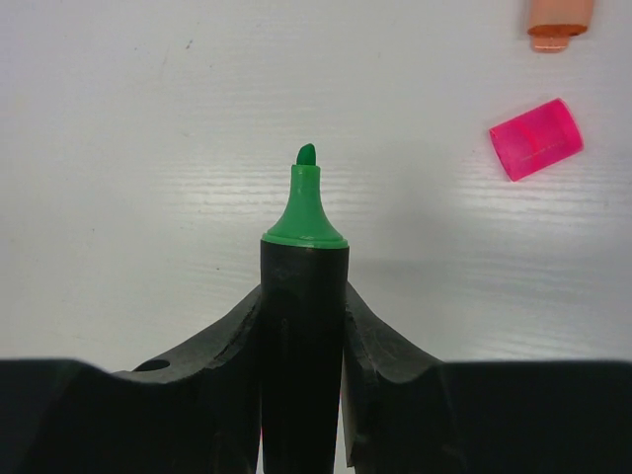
> Please report the distance between the lens and the point at (434, 38).
18.6 centimeters
> Which one is less deep in the scene, the pink cap near (535, 138) or the uncapped green pen near (303, 232)?
The uncapped green pen
> Say the depth of the point at (156, 139).
23.3 centimeters
> If you measured from the camera, would the point at (209, 354) or the point at (483, 34) be closer?
The point at (209, 354)
> What's the straight distance from the uncapped green pen near (303, 232) over to the pink cap near (535, 138)?
12.2 centimeters
> Which lies at a shorter distance from the camera: the point at (156, 78) or the point at (600, 318)?
The point at (600, 318)
